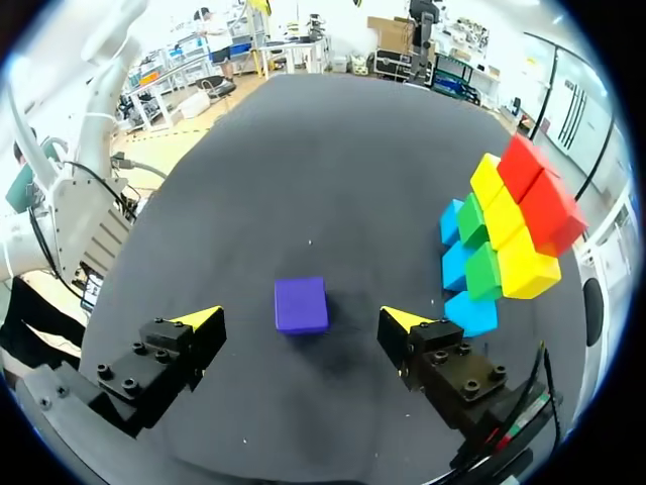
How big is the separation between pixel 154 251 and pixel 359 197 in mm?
211

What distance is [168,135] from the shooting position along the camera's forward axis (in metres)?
1.983

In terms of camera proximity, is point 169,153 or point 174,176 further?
point 169,153

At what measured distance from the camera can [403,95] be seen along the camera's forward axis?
0.361 meters

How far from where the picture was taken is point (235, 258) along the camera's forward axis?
167 millimetres

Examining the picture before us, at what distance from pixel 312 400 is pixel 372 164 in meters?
0.231

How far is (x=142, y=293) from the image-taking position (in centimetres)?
14.9

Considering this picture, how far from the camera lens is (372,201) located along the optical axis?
0.193 meters

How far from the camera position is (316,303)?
0.114 metres

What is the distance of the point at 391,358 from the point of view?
0.277ft

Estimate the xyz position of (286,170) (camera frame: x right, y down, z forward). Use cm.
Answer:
(-2.5, -7.1, 22.4)

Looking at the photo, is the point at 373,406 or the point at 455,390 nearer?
the point at 455,390

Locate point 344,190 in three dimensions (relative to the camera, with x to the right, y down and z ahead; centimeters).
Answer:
(3.4, -4.4, 20.2)

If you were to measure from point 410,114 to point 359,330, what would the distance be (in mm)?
359

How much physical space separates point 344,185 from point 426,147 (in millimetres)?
153

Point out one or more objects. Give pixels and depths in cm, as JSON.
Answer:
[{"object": "purple cube", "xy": [301, 304], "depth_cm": 11.4}]

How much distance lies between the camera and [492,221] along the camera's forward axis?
96mm

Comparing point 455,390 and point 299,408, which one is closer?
point 455,390
